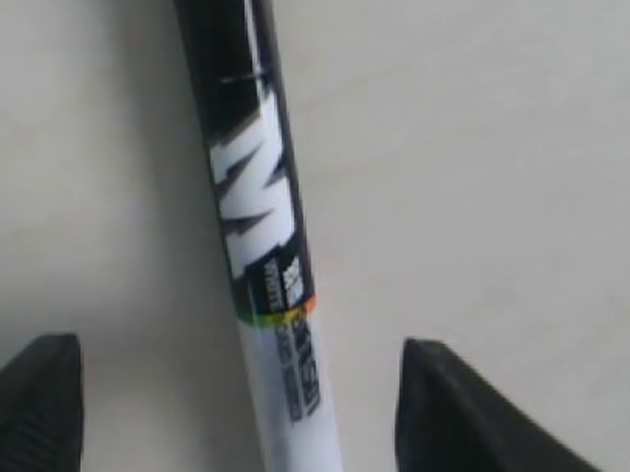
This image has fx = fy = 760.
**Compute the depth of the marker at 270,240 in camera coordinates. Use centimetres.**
About 12.6 centimetres.

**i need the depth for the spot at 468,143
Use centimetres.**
14.1 centimetres, roughly.

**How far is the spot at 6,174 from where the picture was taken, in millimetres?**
130 millimetres.

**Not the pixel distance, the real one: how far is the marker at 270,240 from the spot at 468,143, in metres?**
~0.042 metres

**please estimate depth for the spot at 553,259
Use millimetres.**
About 153 millimetres.

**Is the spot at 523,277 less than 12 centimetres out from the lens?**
no

